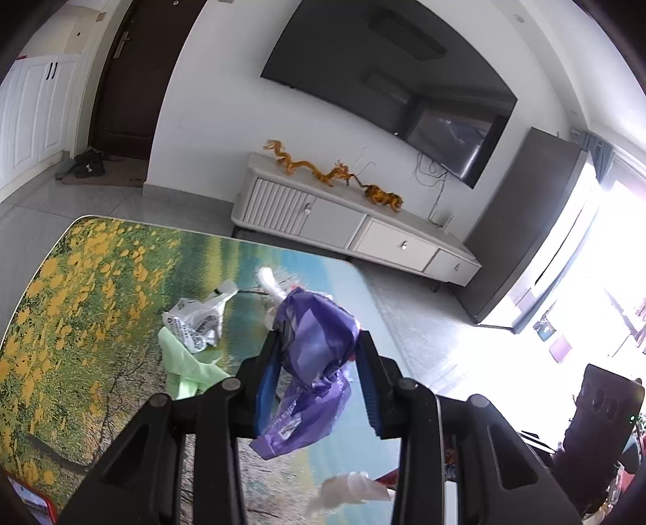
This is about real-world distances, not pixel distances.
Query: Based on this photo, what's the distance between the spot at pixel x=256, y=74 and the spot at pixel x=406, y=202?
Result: The vector from the spot at pixel x=256, y=74 to the spot at pixel x=406, y=202 has a length of 1.23 metres.
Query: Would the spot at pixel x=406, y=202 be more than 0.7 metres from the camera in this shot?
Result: Yes.
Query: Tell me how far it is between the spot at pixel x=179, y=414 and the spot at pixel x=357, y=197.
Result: A string stretched from the spot at pixel x=179, y=414 to the spot at pixel x=357, y=197 would measure 1.32 metres.
